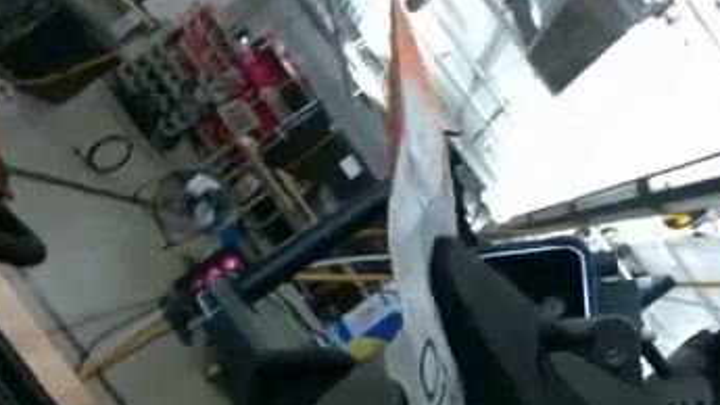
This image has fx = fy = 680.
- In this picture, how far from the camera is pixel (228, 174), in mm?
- 5014 mm
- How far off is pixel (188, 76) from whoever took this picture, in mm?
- 5047 mm
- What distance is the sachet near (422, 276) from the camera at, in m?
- 0.124 m
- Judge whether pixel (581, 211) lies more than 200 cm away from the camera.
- yes
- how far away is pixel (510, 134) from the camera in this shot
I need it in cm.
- 472.2 cm
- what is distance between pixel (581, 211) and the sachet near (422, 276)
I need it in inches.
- 156.0 in
